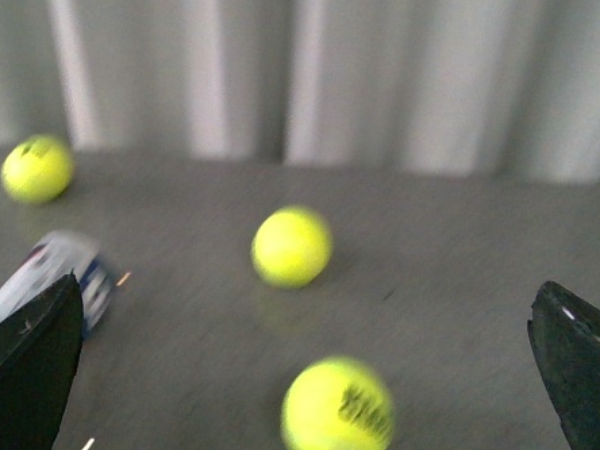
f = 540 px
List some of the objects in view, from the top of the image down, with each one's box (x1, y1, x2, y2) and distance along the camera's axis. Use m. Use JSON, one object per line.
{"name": "yellow tennis ball", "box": [1, 135, 74, 204], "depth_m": 0.573}
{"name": "yellow tennis ball", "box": [251, 207, 332, 288], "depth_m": 0.467}

